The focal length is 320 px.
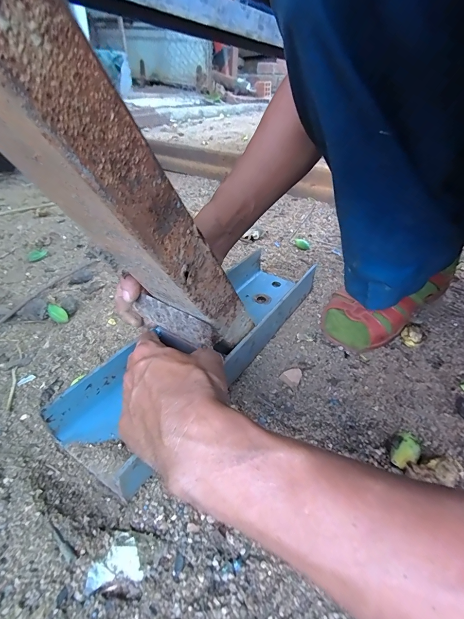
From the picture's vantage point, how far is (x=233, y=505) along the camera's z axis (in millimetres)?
158

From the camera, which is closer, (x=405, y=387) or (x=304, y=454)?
(x=304, y=454)

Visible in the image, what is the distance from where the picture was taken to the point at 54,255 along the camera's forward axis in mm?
577

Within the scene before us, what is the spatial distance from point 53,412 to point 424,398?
0.367 metres

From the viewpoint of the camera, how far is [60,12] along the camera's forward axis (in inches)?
4.53

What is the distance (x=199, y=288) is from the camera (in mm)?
250

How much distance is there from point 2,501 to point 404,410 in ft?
1.203

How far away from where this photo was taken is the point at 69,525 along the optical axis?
0.233 metres

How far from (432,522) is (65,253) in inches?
24.73

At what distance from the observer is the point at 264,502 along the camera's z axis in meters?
0.152

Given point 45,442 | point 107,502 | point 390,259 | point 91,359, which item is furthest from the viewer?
point 91,359

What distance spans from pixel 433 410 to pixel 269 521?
263 millimetres

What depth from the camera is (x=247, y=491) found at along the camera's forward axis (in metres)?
0.157

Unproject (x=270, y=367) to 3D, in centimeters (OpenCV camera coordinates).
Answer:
(4.5, 6.8, 37.4)

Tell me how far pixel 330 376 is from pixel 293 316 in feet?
0.365

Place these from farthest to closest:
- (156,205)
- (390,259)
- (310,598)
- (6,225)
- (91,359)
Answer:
1. (6,225)
2. (91,359)
3. (390,259)
4. (310,598)
5. (156,205)

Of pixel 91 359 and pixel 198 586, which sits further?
pixel 91 359

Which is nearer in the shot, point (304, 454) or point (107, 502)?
point (304, 454)

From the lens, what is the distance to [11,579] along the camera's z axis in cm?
21.2

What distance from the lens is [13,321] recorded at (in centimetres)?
42.1

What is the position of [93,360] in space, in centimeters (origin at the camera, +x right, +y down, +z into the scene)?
(-16.2, 6.0, 37.1)

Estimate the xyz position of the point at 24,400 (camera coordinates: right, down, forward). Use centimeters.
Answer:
(-21.4, 9.3, 32.8)

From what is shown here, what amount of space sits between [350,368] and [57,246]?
554mm
